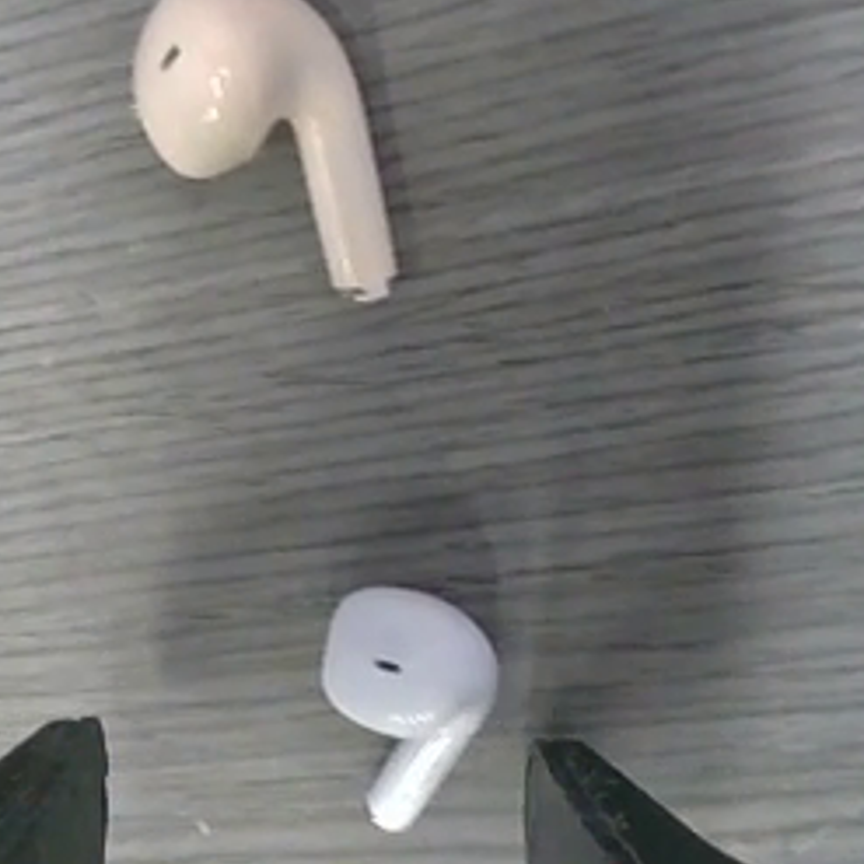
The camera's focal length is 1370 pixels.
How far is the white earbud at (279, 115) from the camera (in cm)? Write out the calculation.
Actual size ≈ 2.4 cm
Endpoints: (149, 20), (380, 189)
Size in pixels = √((380 - 149)² + (189 - 20)²) = 286 px
Distance from the camera = focal length × actual size / size in pixels = 1370 × 2.4 / 286 = 11.5 cm
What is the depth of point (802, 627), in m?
0.137
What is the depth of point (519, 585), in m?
0.142
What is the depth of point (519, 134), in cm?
12.1
